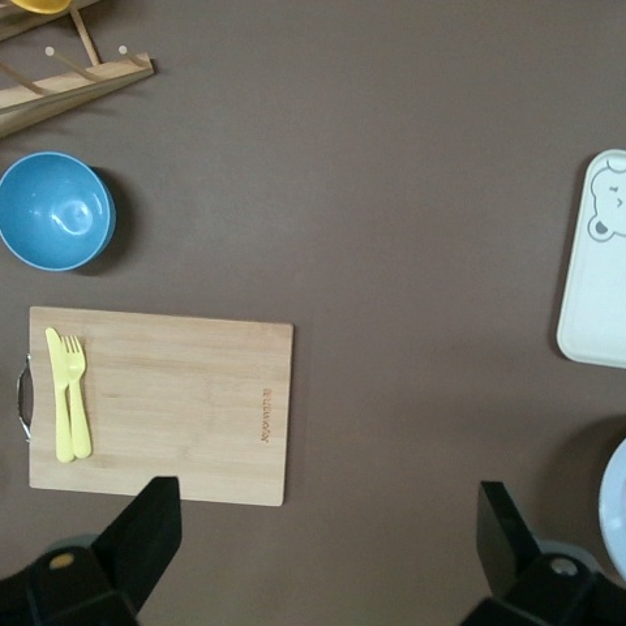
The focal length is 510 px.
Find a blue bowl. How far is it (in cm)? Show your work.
Position in the image: (54, 205)
Endpoints: (6, 242), (99, 180)
Apparent span = sqrt((99 - 6)^2 + (242 - 180)^2) = 112 px
True span: about 12.9 cm
Depth = focal length * true span / apparent span = 510 * 12.9 / 112 = 58.7 cm
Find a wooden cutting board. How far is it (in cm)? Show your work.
Position in the image: (188, 394)
Endpoints: (35, 397), (287, 415)
Apparent span = sqrt((287 - 35)^2 + (415 - 397)^2) = 253 px
True span: about 32.3 cm
Depth = focal length * true span / apparent span = 510 * 32.3 / 253 = 65.1 cm
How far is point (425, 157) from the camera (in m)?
0.625
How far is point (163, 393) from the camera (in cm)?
63.9
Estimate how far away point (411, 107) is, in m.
0.619
